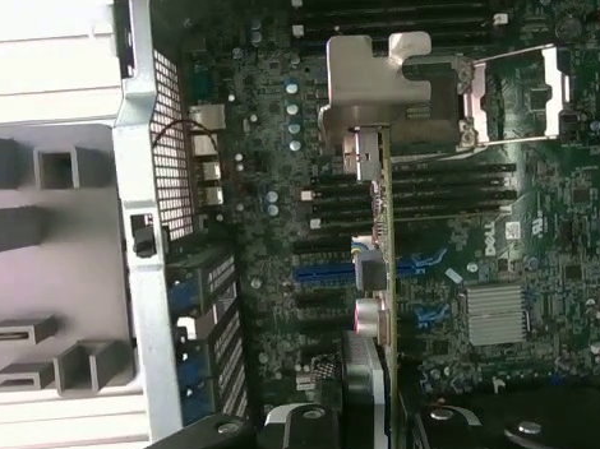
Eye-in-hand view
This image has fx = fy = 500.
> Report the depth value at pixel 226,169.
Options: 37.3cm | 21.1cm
37.3cm
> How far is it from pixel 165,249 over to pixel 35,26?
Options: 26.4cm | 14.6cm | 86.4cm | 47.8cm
26.4cm
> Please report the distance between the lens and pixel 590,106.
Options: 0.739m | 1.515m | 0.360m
0.360m
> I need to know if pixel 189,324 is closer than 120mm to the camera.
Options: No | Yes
No
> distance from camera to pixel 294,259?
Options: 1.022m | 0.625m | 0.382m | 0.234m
0.382m
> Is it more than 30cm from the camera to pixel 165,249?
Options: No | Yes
No
